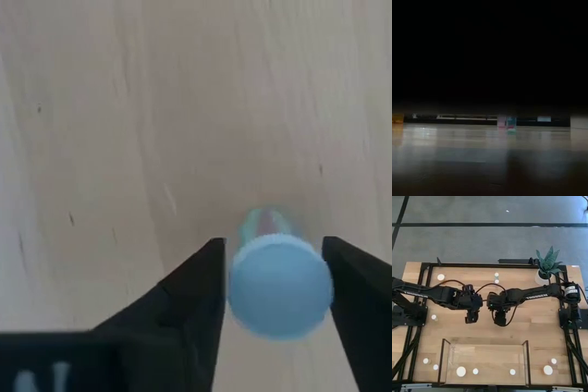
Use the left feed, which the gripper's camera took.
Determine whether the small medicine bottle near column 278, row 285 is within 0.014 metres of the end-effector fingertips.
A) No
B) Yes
A
